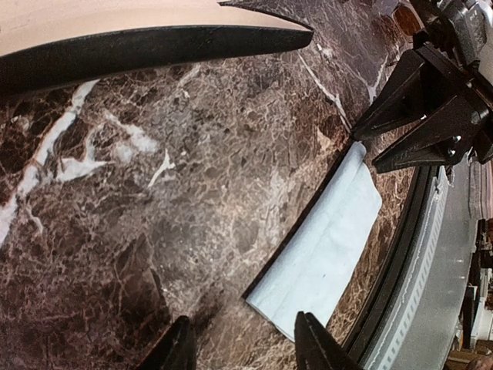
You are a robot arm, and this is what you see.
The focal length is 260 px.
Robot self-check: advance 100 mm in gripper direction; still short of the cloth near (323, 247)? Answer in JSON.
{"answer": false}
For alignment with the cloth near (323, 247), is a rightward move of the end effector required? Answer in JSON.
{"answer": true}
